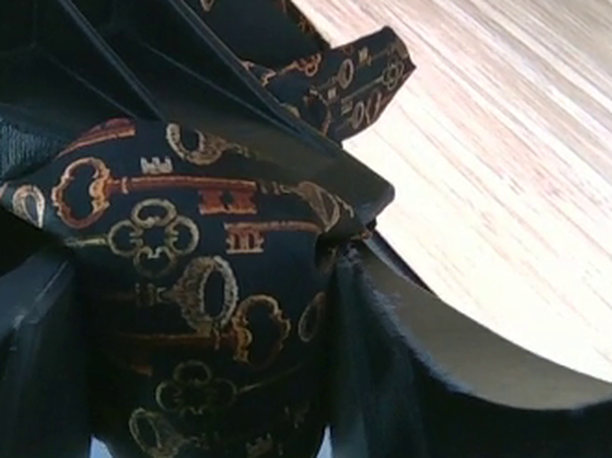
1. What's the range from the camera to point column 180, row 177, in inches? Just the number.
4.3
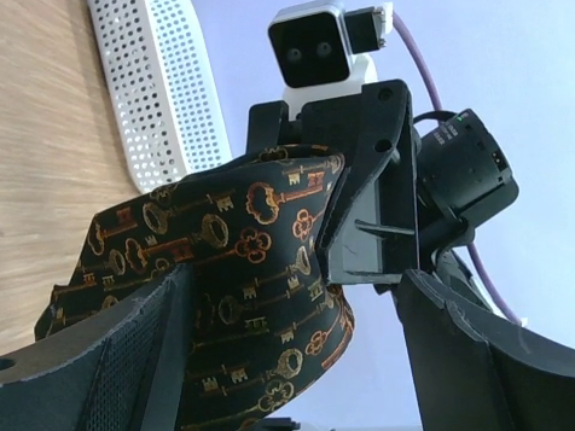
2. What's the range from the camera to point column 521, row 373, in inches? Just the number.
2.7
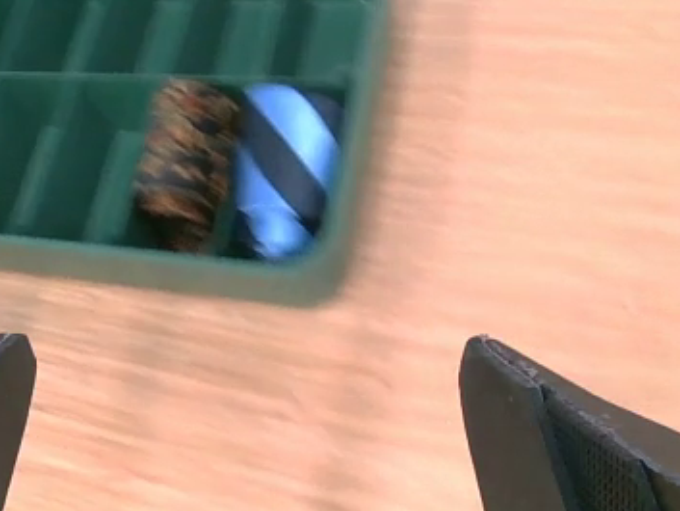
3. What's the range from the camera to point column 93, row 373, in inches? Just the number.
17.3
